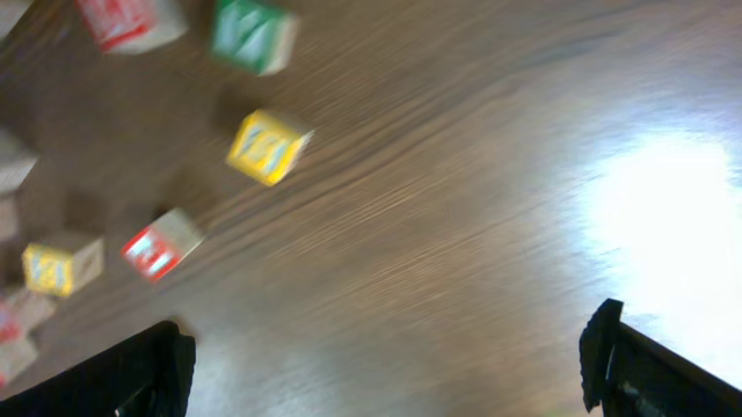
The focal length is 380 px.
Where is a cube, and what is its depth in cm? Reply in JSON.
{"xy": [63, 260], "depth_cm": 24.8}
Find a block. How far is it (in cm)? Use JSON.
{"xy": [274, 137], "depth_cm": 20.6}
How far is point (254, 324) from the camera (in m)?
0.294
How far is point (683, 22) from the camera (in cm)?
19.9
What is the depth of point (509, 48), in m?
0.210
